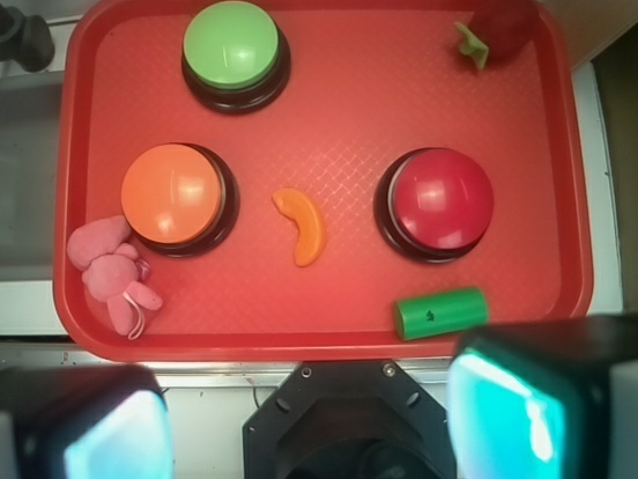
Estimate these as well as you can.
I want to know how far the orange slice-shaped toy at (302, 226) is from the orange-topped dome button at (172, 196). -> The orange slice-shaped toy at (302, 226) and the orange-topped dome button at (172, 196) sit about 9.5 centimetres from each other.
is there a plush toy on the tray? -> Yes, there's a pink plush on the left side of the tray.
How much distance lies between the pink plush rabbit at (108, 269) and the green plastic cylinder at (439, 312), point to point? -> Taking depth into account, the pink plush rabbit at (108, 269) and the green plastic cylinder at (439, 312) are 23.5 centimetres apart.
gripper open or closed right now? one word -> Open
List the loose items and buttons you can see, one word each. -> Buttons, plush, cylinder, shrimp-like, strawberry-like
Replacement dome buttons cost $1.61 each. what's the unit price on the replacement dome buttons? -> $1.61 each
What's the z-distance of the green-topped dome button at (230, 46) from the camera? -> The depth of the green-topped dome button at (230, 46) is 27.8 centimetres.
